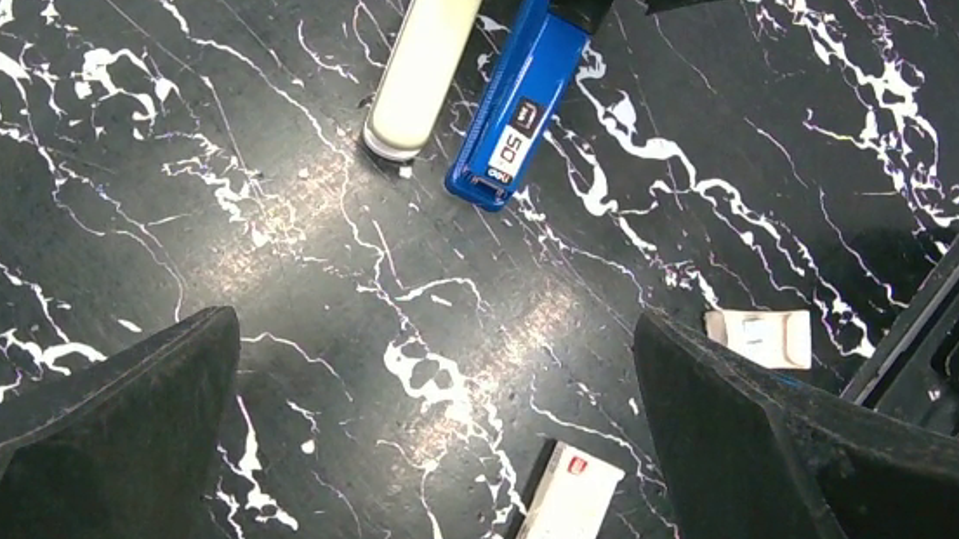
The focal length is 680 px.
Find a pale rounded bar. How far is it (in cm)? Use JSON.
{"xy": [435, 30], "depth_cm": 29.6}
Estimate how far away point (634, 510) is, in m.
0.343
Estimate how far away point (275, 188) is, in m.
0.318
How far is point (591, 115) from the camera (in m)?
0.360
